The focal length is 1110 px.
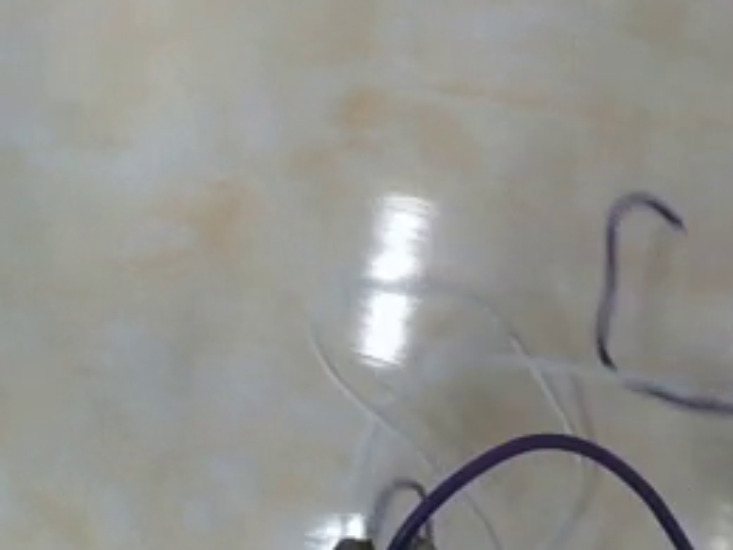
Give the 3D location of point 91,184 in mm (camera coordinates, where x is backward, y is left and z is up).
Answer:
(-316, 76, 24)

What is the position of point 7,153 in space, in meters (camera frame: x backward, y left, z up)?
(-0.333, 0.105, 0.035)

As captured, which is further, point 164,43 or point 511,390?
point 164,43

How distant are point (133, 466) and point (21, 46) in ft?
0.413

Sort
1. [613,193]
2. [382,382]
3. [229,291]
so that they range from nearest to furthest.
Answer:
[613,193]
[382,382]
[229,291]

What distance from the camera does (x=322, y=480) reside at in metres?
0.273

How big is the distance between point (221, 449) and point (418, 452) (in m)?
0.059

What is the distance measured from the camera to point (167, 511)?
0.298m

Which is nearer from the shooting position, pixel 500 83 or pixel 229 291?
pixel 500 83

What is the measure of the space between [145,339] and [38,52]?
0.090m

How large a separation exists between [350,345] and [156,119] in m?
0.085

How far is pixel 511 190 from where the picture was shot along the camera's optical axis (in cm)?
25.1

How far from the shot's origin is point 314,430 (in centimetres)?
27.5

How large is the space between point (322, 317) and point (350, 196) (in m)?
0.030

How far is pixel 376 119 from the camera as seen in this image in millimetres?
270

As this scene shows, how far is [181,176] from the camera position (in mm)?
300

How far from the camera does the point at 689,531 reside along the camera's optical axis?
0.226 metres

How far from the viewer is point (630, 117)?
9.36 inches

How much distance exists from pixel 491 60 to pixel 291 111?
2.16 inches

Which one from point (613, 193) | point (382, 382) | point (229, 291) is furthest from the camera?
point (229, 291)

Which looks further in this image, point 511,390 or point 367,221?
point 367,221

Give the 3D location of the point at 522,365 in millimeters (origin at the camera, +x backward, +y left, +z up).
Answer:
(-247, -35, -20)

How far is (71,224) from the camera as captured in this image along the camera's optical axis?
1.048 feet
